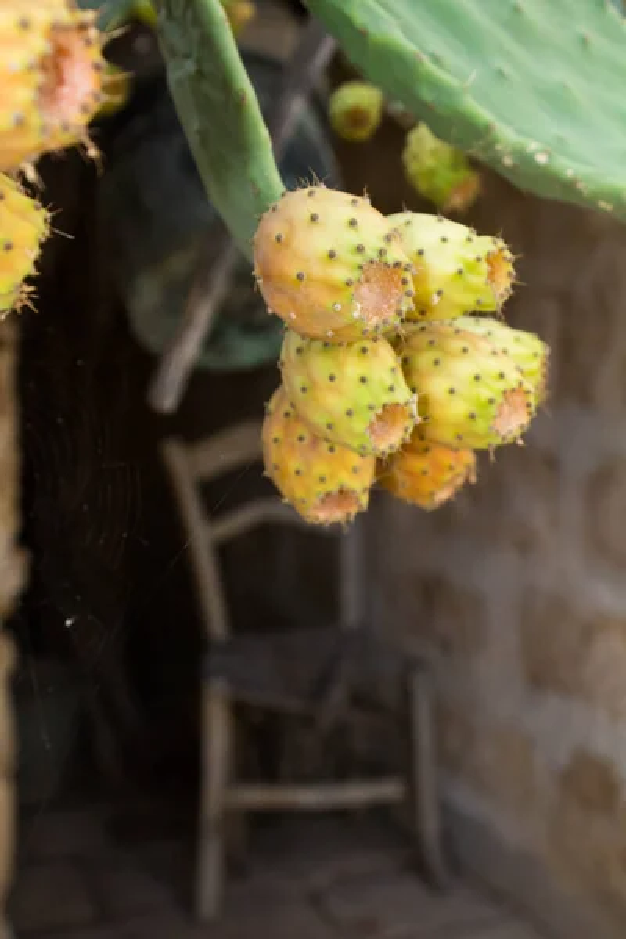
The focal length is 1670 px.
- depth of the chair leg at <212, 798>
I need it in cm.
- About 301.5 cm from the camera.
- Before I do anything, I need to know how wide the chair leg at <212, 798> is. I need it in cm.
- Just about 4.0 cm.
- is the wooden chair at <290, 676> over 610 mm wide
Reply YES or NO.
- NO
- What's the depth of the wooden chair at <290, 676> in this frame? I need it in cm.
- Estimated at 299.2 cm.
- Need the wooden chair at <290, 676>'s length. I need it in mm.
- Approximately 899 mm.
